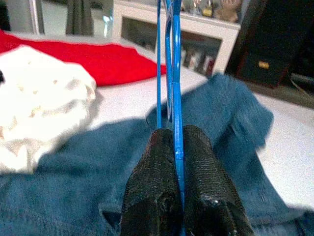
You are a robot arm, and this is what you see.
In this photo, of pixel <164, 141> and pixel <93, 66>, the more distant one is pixel <93, 66>.
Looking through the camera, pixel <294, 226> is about 0.224 m away.
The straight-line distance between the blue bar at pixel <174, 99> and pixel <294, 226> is 0.240 m.
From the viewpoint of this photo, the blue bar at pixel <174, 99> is 0.088 m away.
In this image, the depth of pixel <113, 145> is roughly 0.293 m.
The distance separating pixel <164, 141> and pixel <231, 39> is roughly 1.050 m.
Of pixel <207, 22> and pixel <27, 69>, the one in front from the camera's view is pixel <27, 69>.
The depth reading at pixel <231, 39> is 0.984 m.
